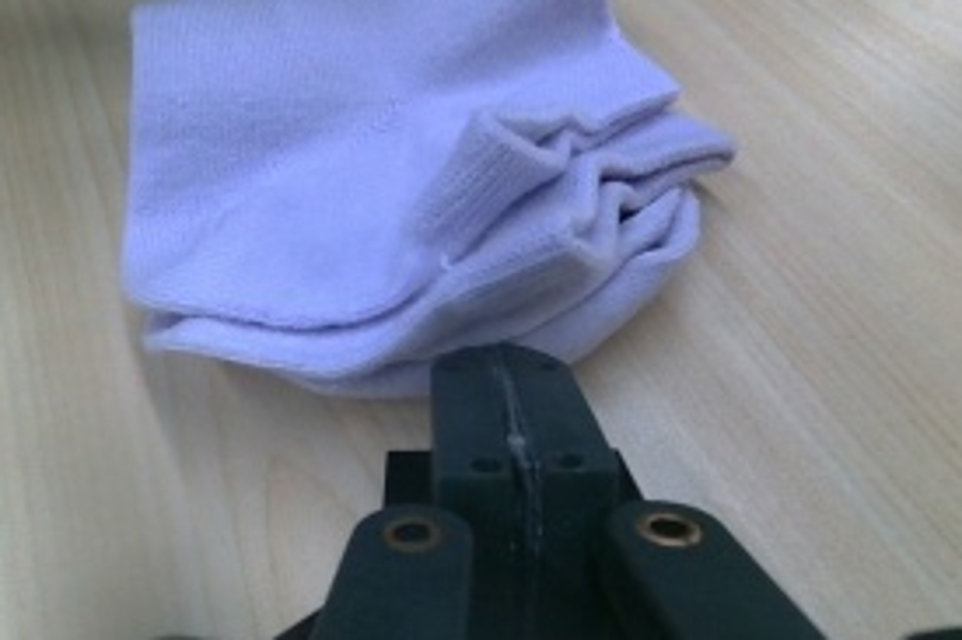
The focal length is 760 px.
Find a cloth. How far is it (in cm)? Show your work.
Position in the image: (418, 159)
Endpoints: (131, 171), (701, 171)
Apparent size = 701 - 131 = 570 px
Physical size: about 8.6 cm
Depth = focal length * physical size / apparent size = 760 * 8.6 / 570 = 11.5 cm
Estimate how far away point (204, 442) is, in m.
0.121
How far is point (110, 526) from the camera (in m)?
0.115
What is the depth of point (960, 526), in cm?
10.3
